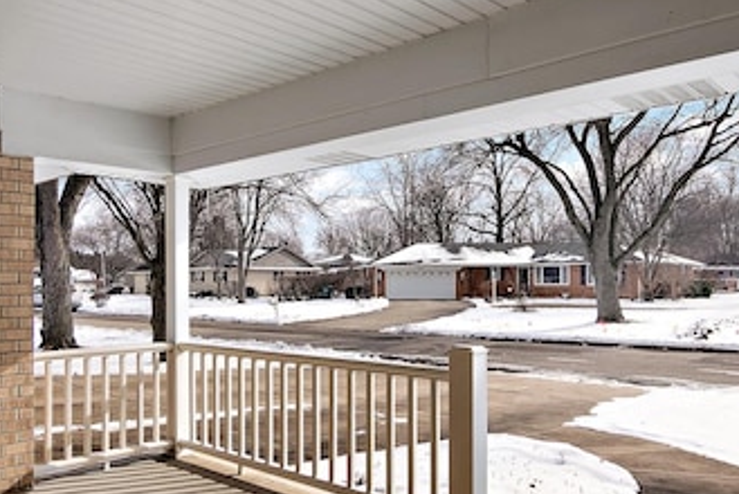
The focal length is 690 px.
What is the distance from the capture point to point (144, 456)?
506 cm

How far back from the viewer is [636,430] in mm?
7022

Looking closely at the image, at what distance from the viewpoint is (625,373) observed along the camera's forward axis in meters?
11.8

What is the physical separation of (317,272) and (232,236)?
10460 millimetres

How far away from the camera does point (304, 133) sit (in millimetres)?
4500

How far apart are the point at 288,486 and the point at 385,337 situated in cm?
1472

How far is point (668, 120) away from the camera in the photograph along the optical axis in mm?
21581

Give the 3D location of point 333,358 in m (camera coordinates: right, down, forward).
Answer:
(-0.23, 0.68, 4.16)

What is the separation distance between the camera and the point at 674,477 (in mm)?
5280

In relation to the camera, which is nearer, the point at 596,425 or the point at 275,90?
the point at 275,90

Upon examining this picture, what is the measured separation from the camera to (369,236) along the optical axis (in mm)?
47108

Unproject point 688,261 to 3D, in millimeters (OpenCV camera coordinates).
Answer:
(17042, 1003, 40478)

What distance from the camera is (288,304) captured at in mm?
34199

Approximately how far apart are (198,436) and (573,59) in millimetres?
4267

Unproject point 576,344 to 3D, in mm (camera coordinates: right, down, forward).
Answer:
(4803, 2384, 17088)

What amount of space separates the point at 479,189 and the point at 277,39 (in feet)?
115

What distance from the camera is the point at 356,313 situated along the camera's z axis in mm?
28400

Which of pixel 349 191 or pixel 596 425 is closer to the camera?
pixel 596 425

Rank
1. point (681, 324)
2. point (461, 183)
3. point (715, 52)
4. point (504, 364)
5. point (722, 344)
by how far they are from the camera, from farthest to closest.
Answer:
point (461, 183)
point (681, 324)
point (722, 344)
point (504, 364)
point (715, 52)

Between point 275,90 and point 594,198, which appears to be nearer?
point 275,90

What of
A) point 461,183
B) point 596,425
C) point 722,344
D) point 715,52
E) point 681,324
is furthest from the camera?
point 461,183

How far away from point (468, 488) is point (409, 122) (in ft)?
6.49

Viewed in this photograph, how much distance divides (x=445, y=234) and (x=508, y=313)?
48.2 feet
